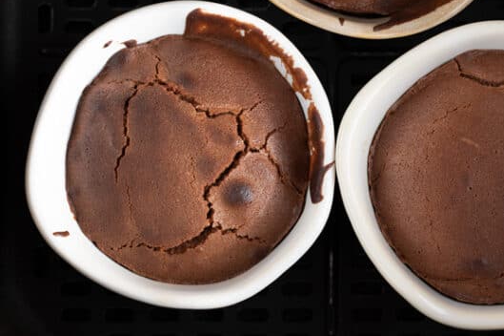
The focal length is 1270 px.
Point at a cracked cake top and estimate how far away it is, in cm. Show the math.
Location: (188, 157)
Endpoints: (149, 277), (231, 34)
Span in pixels = sqrt((231 - 149)^2 + (277 - 34)^2) = 256 px
Actual span ≈ 7.8 cm
Distance from the camera = focal length * actual span / span in pixels = 1270 * 7.8 / 256 = 38.7 cm
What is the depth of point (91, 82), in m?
0.391
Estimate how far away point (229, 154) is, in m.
0.386
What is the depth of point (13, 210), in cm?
41.9
